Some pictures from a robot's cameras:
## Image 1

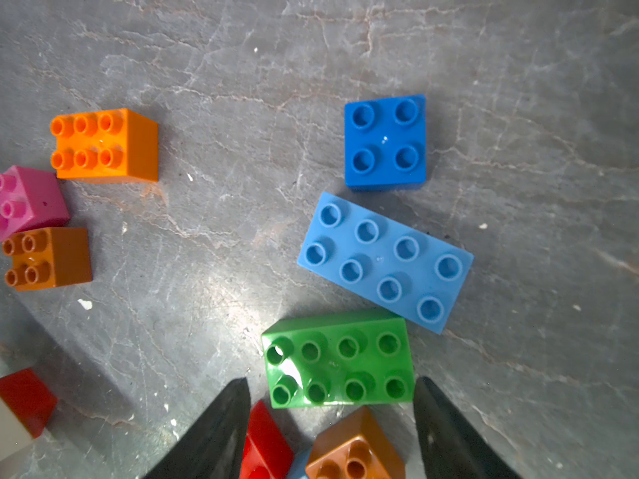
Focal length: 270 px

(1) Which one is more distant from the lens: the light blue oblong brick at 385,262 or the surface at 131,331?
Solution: surface at 131,331
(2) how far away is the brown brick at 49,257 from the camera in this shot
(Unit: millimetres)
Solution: 155
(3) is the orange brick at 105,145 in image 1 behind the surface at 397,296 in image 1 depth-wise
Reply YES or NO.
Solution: YES.
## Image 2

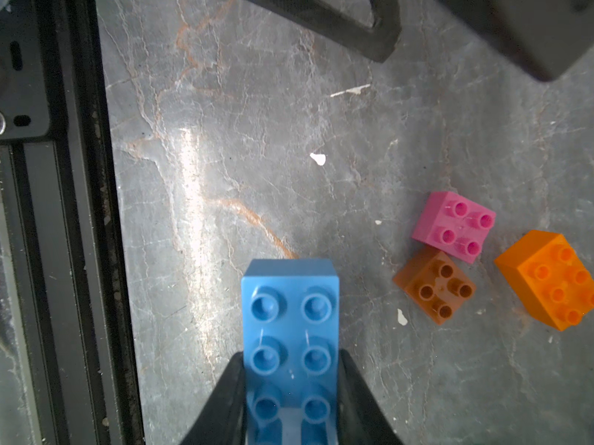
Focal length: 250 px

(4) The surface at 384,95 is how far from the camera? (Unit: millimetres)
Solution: 162
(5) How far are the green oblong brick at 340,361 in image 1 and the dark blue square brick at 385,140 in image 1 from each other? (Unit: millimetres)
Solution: 85
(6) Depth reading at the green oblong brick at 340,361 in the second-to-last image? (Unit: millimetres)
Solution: 111
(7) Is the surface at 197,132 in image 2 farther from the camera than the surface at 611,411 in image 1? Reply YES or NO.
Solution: YES.
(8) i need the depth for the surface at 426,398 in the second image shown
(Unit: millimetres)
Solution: 180
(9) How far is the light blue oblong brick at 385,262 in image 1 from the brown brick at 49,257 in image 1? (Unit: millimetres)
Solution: 182
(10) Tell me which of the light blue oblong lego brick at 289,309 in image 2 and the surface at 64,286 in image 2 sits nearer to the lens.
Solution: light blue oblong lego brick at 289,309 in image 2
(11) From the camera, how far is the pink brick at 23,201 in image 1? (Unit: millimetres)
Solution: 160
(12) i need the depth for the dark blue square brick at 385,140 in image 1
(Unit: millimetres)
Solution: 105
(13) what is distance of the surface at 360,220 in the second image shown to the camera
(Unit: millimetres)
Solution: 168
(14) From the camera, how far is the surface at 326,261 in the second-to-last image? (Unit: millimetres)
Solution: 112
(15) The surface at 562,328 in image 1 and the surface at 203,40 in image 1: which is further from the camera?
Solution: surface at 203,40 in image 1
